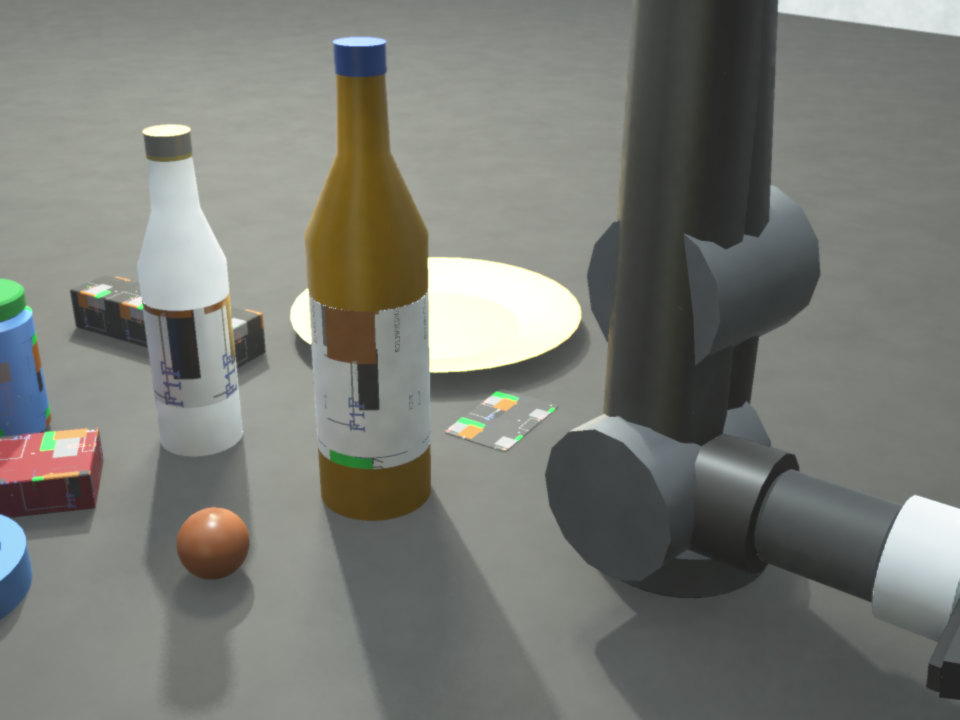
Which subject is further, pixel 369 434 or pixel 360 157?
pixel 369 434

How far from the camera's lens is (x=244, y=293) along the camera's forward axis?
1.06m

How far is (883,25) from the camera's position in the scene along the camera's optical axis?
2709 millimetres

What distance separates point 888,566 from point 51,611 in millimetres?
459

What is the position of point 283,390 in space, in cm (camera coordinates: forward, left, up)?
(87.6, 16.0, -2.5)

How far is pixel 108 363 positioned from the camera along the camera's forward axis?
36.14 inches

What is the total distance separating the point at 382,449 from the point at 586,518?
0.15 meters

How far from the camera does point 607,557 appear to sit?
0.60 m

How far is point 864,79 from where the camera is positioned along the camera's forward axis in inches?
81.90

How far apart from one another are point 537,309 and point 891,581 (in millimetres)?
535

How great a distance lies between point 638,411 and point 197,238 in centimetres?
33.0

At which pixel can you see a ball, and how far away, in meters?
(213, 543), 0.627 meters

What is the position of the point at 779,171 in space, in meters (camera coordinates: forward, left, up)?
(1.484, -0.413, 0.260)

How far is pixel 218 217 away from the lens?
1.28 m

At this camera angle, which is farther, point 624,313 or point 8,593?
point 8,593

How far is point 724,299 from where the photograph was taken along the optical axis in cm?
55.0

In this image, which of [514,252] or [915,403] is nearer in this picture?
[915,403]

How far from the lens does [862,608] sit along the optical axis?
63.3 cm
